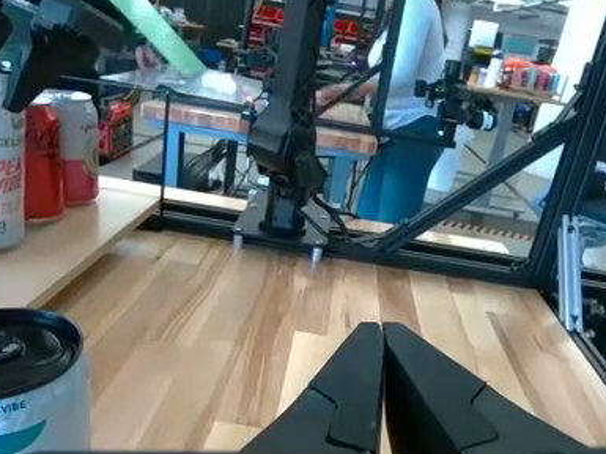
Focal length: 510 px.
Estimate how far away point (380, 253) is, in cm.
70.2
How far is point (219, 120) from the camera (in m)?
1.744
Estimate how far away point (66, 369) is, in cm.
16.8
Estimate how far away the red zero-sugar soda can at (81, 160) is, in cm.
56.5
